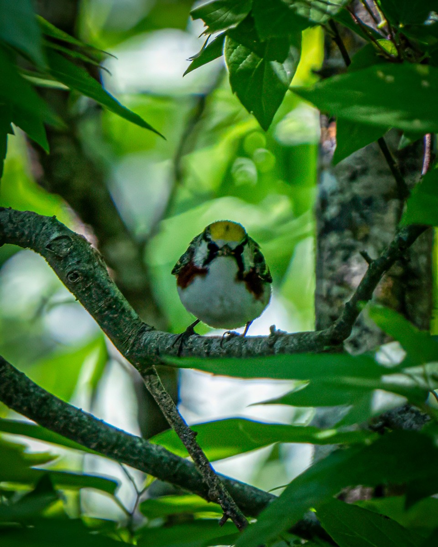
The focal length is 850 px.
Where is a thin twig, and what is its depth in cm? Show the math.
Pixel: (193, 448)
Opposite edges: (147, 369), (242, 528)
Size in pixels = sqrt((242 - 147)^2 + (528 - 369)^2) = 185 px
Actual size: about 9.6 cm
Distance = focal length * actual size / size in pixels = 850 * 9.6 / 185 = 44.1 cm
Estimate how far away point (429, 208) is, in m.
0.341
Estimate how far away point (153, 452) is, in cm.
49.3
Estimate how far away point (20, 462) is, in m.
0.487
